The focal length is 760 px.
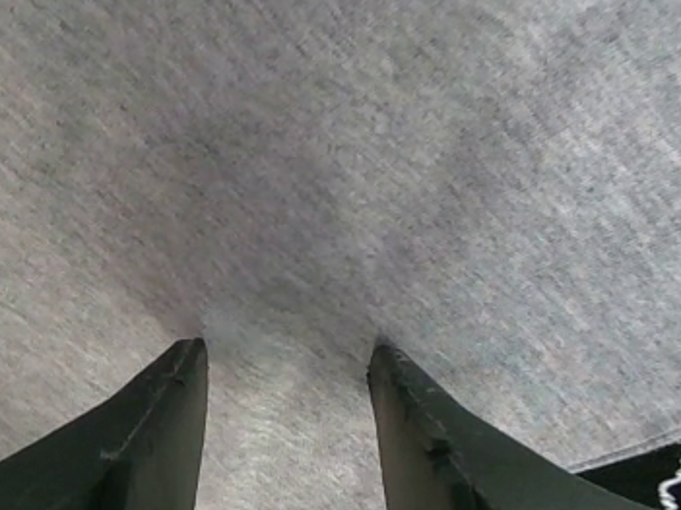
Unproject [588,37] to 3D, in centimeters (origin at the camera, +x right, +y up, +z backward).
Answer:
(3.5, 3.1, -10.9)

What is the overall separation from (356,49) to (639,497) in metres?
0.112

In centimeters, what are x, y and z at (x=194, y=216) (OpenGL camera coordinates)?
(-2.7, 0.7, -14.0)

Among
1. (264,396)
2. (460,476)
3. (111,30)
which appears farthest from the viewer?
(264,396)

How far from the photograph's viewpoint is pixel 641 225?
12.3 centimetres

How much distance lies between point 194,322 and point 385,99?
6.5 cm

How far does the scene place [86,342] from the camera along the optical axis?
16.5 cm

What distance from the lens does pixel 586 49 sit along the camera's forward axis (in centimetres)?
11.0

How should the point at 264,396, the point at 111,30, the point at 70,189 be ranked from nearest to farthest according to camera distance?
the point at 111,30 < the point at 70,189 < the point at 264,396

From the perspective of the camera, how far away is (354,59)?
117mm

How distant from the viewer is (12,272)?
0.157m

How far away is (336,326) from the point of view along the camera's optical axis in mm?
149

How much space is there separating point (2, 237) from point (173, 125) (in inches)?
1.98

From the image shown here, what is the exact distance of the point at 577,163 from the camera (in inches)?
4.68

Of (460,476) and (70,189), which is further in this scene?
(70,189)

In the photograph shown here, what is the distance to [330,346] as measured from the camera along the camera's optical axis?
0.501 feet

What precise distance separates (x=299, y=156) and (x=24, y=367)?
9.0cm

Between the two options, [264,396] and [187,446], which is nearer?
[187,446]

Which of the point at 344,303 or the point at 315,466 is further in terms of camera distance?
the point at 315,466

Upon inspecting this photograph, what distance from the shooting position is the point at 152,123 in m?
0.129

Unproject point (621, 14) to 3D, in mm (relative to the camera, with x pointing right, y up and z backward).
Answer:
(39, 33, -106)

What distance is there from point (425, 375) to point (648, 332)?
4.0 centimetres
